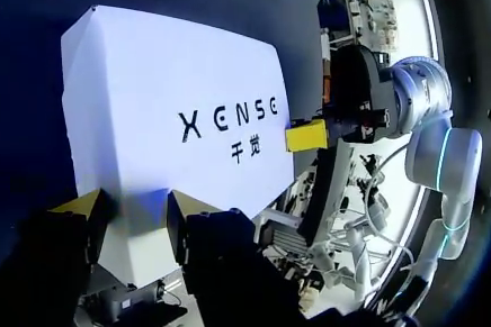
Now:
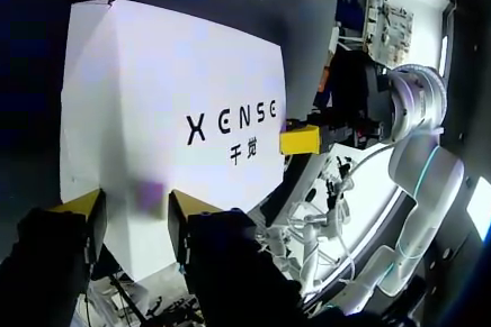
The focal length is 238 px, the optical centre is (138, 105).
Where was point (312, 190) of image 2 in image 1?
[344, 199]
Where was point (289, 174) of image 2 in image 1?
[318, 188]
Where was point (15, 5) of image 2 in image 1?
[6, 16]
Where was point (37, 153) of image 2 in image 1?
[41, 173]
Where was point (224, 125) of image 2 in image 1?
moved
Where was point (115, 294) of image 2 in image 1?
out of view
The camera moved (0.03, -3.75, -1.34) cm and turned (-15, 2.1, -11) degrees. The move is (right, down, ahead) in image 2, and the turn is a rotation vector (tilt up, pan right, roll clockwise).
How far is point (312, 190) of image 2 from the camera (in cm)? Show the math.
In image 1: (344, 199)
Lens distortion: too large to triangulate
Depth ~ 310.5 cm
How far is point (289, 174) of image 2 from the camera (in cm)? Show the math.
In image 1: (318, 188)
Lens distortion: too large to triangulate
Depth ~ 107.9 cm
